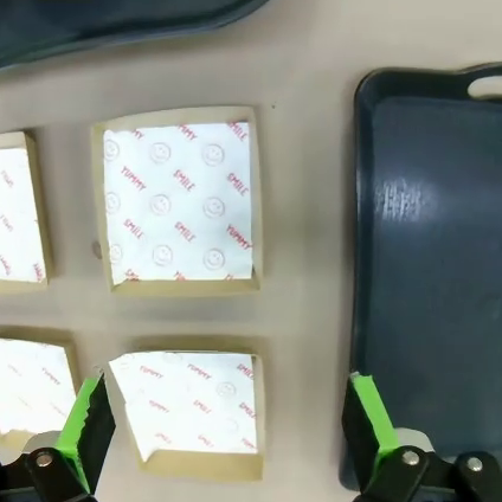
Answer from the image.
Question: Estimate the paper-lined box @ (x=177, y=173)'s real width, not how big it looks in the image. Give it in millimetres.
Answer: 143 mm.

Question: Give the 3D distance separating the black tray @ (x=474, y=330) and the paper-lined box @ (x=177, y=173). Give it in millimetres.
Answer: 301 mm.

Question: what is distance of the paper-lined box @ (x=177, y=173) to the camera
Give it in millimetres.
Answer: 350 mm.

